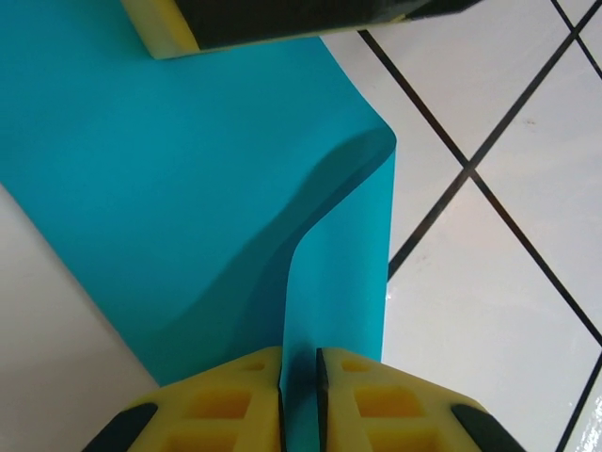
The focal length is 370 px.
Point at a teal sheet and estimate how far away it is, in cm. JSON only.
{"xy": [208, 190], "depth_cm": 10.1}
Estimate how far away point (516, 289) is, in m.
0.14
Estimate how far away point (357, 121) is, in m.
0.12
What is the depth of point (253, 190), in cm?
10.6
